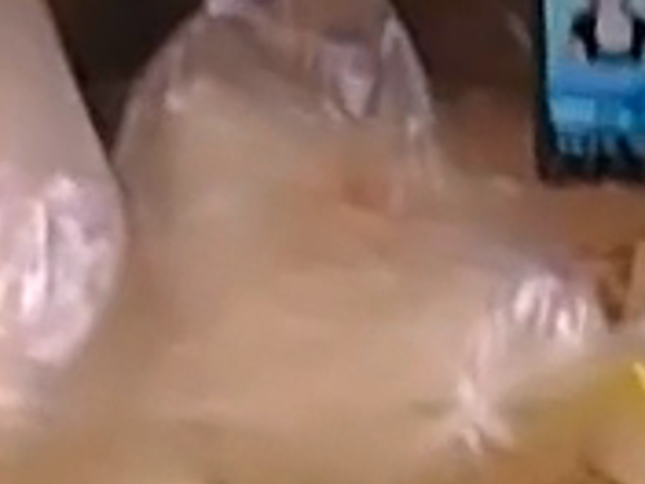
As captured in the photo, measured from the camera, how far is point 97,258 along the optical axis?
0.782 meters

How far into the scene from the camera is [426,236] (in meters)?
0.824

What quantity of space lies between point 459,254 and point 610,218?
158 mm

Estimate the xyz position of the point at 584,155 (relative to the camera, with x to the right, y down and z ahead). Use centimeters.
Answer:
(12.5, -4.1, 98.2)

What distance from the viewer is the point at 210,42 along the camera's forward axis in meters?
0.933

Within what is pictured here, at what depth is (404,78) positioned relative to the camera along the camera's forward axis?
3.093ft

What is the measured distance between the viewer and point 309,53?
36.88 inches

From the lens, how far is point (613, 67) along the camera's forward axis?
98.3 centimetres

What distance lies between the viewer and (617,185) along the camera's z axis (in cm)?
97.6

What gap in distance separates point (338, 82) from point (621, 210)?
14.4 cm

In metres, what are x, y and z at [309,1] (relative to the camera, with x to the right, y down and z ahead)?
(-0.005, -0.110, 0.962)

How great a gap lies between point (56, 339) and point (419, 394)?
13.1 cm

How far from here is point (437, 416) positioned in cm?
74.4

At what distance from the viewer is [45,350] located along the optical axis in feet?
2.481

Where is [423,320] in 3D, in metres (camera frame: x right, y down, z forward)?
(0.038, 0.030, 0.776)
